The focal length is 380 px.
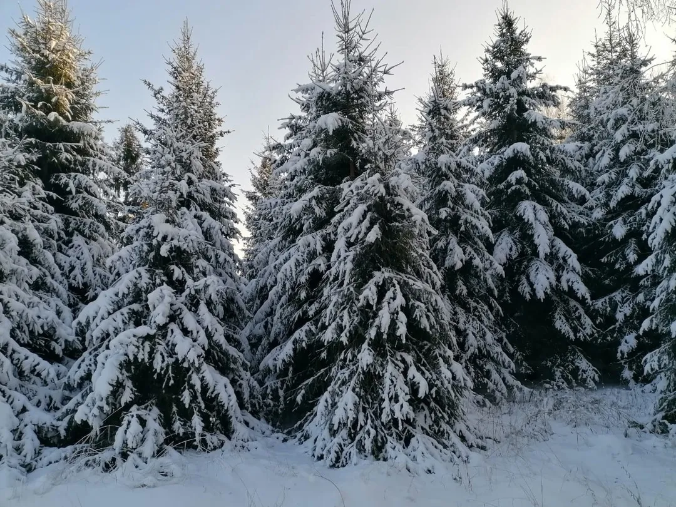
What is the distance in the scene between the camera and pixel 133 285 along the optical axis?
27.5 feet

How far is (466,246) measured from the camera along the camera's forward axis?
1190 cm

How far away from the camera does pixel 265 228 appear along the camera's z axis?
13578mm

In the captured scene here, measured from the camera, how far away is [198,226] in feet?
32.4

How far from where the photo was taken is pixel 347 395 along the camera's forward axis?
24.9 feet

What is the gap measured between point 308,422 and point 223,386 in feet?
7.43

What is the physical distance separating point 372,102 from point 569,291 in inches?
382

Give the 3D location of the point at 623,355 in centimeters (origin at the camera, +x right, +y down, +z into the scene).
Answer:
(956, 343, 1284)

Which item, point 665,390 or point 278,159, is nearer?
point 665,390

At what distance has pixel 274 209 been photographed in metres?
12.4

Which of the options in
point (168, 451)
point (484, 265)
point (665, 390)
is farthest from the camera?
point (484, 265)

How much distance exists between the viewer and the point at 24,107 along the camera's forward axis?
455 inches

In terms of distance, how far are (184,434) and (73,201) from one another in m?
8.38

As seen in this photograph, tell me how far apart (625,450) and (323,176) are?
9.29 metres

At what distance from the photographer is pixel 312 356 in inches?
411

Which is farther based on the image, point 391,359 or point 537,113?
point 537,113

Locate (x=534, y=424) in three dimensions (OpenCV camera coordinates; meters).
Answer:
(4.99, 4.34, 9.70)

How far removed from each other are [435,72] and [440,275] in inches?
324

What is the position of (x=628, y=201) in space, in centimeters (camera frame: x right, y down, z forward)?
(1062, -191, 1402)

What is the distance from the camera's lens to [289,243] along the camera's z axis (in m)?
11.4

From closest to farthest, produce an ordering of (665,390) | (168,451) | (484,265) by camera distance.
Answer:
(168,451) → (665,390) → (484,265)

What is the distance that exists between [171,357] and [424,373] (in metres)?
5.35

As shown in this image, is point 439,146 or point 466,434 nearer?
point 466,434
